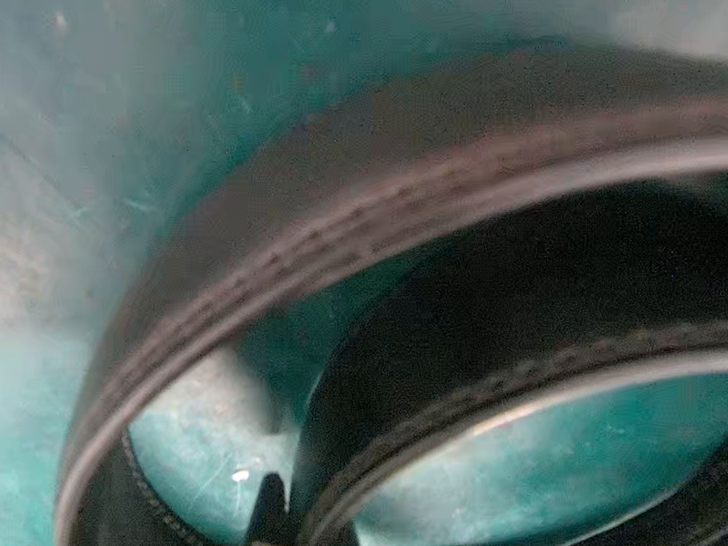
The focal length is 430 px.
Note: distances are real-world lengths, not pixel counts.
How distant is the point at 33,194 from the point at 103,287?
0.019 m

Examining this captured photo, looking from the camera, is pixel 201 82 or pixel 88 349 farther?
pixel 88 349

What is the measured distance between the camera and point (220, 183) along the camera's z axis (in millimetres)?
66

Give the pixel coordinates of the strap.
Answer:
(328, 447)

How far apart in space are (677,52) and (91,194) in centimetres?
9.2

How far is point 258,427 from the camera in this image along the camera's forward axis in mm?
99

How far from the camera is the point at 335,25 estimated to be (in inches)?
2.31

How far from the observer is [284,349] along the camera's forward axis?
8.9cm

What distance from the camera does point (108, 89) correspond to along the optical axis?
56mm

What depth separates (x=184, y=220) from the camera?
0.067 m

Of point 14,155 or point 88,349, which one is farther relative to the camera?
point 88,349

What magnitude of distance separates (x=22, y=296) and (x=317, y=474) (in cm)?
6.2

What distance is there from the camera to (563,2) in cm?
6.5

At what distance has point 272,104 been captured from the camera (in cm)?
6.2

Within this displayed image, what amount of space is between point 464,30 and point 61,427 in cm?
10.8

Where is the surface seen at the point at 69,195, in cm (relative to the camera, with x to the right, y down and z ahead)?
(-4.8, -1.2, 6.2)

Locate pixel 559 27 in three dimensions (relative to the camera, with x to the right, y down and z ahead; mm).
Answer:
(27, -33, 67)
